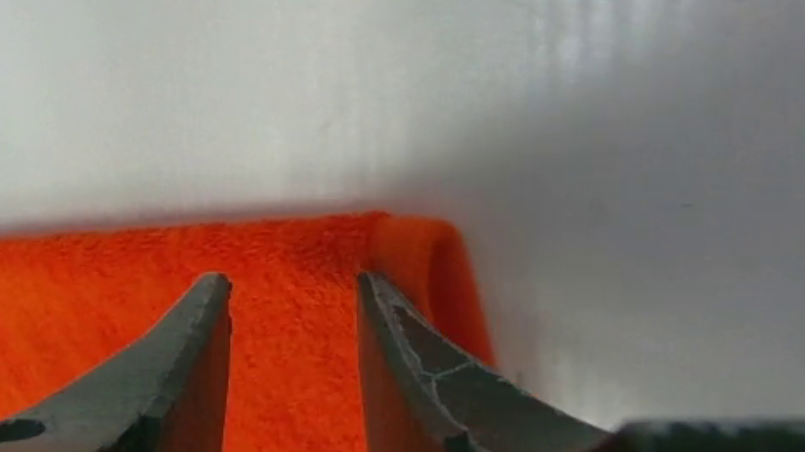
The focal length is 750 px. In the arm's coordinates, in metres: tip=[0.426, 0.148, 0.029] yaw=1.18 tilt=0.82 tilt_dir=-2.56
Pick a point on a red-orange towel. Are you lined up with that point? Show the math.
Red-orange towel: pixel (4, 312)
Spot straight below the gripper: (326, 264)
Offset right in the picture ≈ -0.166 m
Offset up in the picture ≈ -0.090 m
Picture right, in the arm's axes = (cos(yaw), sin(yaw)) = (cos(1.18), sin(1.18)) = (0.381, 0.925)
Picture up, in the arm's axes = (-sin(yaw), cos(yaw)) = (-0.925, 0.381)
Move = offset right × picture right + offset up × picture up = -0.166 × (0.381, 0.925) + (-0.090) × (-0.925, 0.381) = (0.020, -0.188) m
Target = tip + move = (0.426, 0.148) + (0.020, -0.188) = (0.446, -0.040) m
Distance to move = √(0.020² + (-0.188)²) = 0.189 m
Lined up (within 0.02 m)? 0.189 ≥ 0.02, so no
